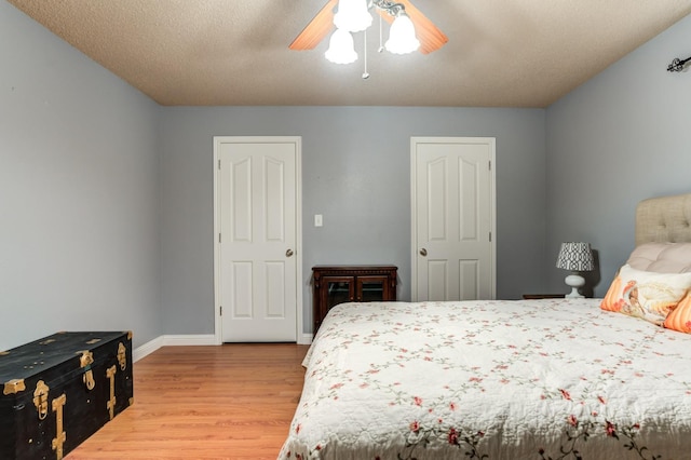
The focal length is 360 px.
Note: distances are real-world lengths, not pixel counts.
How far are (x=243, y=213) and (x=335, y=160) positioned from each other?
1.06 meters

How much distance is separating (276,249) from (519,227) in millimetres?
2494

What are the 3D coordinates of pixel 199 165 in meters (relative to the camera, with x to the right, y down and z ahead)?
(-1.47, -0.64, 3.60)

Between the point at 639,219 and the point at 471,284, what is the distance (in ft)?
5.25

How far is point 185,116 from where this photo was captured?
142 inches

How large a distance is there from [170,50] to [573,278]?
134 inches

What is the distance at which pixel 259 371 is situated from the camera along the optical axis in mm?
2840

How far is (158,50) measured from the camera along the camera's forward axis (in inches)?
97.1

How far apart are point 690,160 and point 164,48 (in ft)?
11.1

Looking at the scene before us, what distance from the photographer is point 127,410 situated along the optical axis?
87.4 inches

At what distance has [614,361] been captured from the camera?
1.24 m

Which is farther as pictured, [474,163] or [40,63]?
[474,163]

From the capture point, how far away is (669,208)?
2.12m

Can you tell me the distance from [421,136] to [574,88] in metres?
1.37

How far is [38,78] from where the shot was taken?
215 centimetres

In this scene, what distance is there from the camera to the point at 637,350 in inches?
53.3

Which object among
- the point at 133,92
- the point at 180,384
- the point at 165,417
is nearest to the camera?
the point at 165,417

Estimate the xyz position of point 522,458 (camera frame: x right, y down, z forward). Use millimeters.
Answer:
(445, 576, 907)

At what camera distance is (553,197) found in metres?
3.57

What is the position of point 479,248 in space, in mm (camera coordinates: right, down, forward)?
(1373, 193, 3672)

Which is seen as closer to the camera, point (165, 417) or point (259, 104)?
point (165, 417)

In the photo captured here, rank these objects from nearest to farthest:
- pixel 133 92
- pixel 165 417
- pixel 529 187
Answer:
pixel 165 417
pixel 133 92
pixel 529 187

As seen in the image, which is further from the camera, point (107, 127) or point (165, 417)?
point (107, 127)
